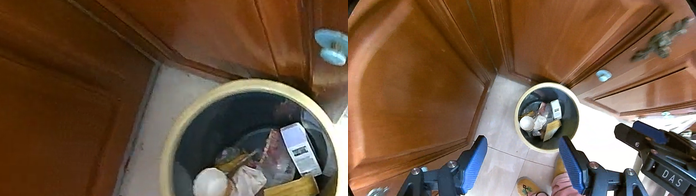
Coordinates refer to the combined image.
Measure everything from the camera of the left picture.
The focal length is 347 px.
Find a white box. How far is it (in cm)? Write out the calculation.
Position in the image: (302, 151)
Opposite edges: (290, 125), (311, 175)
Span in pixels = √((311 - 290)² + (175 - 125)²) = 54 px
Physical span ≈ 8.5 cm
Distance = focal length × physical span / span in pixels = 347 × 8.5 / 54 = 54.6 cm
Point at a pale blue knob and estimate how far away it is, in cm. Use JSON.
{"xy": [337, 46], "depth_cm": 22.3}
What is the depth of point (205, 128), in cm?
50.4
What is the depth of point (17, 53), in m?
0.352
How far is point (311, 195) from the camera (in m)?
0.515
